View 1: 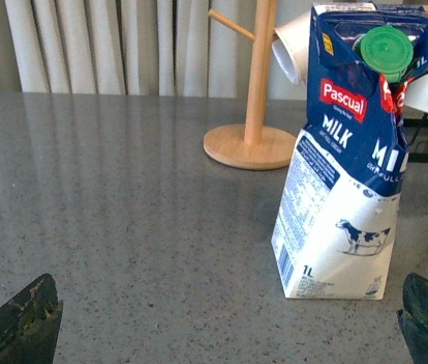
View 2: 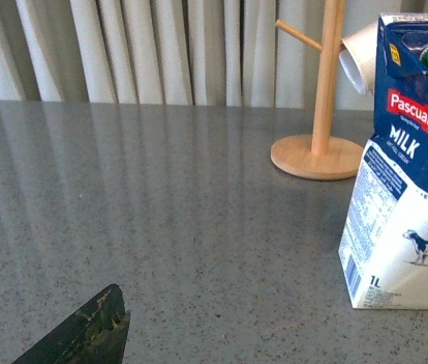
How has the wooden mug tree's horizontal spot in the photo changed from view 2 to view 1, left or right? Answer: left
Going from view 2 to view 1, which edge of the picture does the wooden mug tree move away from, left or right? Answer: right
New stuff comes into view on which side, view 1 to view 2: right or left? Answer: left
